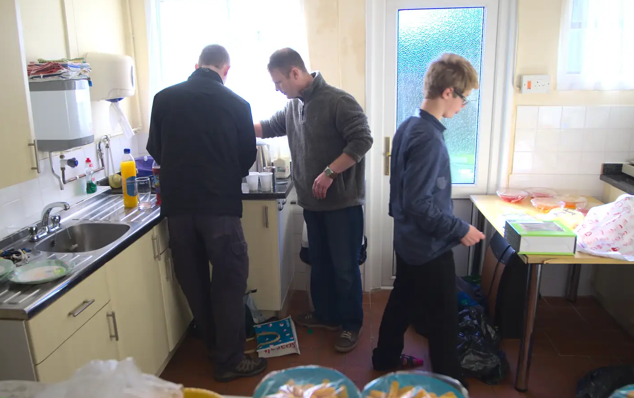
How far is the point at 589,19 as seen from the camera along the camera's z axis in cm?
278

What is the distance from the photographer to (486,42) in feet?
9.78

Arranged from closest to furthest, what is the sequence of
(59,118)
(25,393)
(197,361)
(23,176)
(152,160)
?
(25,393) < (23,176) < (59,118) < (197,361) < (152,160)

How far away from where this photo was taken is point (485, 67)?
3.01 metres

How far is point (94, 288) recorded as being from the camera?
1.76m

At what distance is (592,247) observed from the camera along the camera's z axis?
2.15m

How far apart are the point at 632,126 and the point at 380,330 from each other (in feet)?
6.37

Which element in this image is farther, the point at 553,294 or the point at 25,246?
the point at 553,294

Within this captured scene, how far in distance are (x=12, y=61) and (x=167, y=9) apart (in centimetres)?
157

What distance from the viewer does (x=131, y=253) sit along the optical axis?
206cm

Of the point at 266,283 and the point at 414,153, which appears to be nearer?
the point at 414,153

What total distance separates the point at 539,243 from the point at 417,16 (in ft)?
5.30

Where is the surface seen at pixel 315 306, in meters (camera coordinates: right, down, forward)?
(-0.01, 0.63, 2.89)

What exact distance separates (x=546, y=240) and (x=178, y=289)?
177 centimetres

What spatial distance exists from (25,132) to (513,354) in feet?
8.19

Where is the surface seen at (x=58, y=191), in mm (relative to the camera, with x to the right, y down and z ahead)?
(-1286, -37, 2420)

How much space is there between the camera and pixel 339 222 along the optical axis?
255 cm

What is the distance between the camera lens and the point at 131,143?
3.21 meters

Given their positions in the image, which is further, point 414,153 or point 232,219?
point 232,219

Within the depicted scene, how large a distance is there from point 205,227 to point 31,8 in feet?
4.24

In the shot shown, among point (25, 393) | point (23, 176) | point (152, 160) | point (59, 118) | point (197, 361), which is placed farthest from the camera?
point (152, 160)

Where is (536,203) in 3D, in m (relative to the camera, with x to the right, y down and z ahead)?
(1.21, 0.02, 2.75)

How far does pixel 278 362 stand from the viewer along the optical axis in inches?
101
